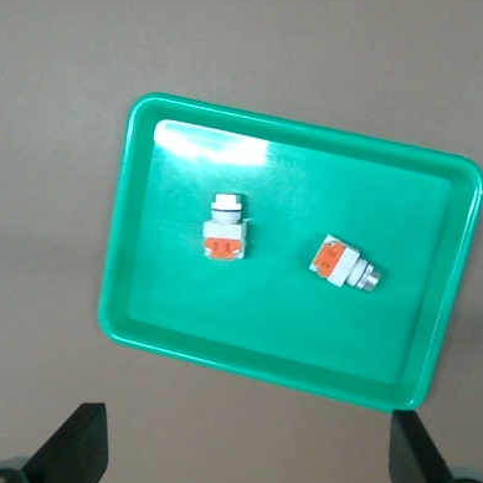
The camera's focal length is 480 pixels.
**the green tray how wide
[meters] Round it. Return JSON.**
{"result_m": 0.34}

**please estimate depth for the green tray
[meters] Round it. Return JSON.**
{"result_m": 0.50}

